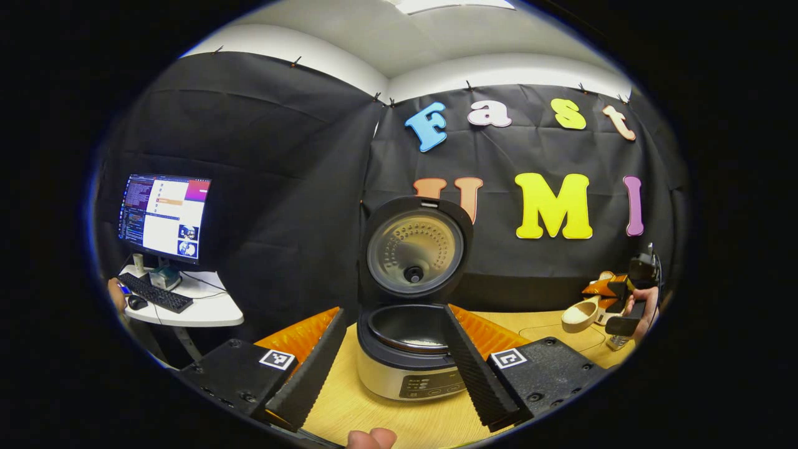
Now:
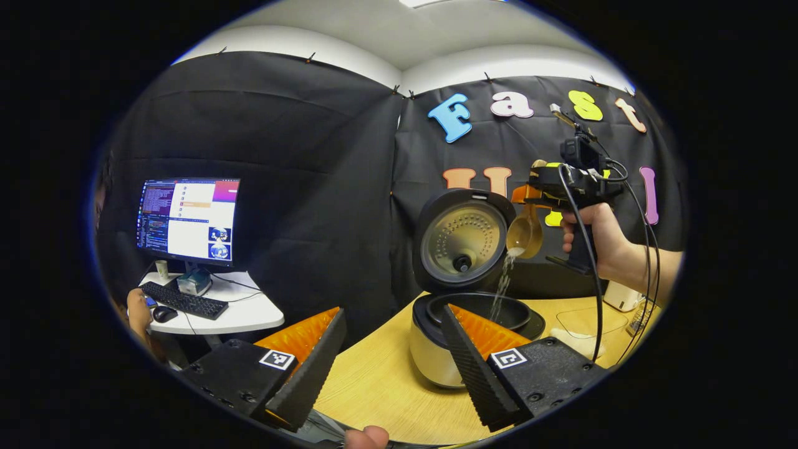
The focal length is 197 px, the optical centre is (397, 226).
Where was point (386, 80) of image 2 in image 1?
[369, 87]
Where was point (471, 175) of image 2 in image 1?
[442, 185]
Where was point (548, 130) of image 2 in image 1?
[525, 139]
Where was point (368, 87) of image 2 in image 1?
[349, 94]
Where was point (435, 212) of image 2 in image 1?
[382, 218]
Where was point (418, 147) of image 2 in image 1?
[391, 156]
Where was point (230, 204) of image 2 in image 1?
[200, 204]
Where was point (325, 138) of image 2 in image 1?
[300, 143]
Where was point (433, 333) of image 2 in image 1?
[370, 347]
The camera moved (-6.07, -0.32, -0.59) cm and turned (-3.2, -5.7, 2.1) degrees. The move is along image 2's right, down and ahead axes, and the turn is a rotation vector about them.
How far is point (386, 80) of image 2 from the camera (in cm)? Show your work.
In image 1: (369, 87)
Lens distortion: too large to triangulate
Depth ≈ 143.2 cm
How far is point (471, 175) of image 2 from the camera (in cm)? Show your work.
In image 1: (442, 185)
Lens distortion: too large to triangulate
Depth ≈ 82.8 cm
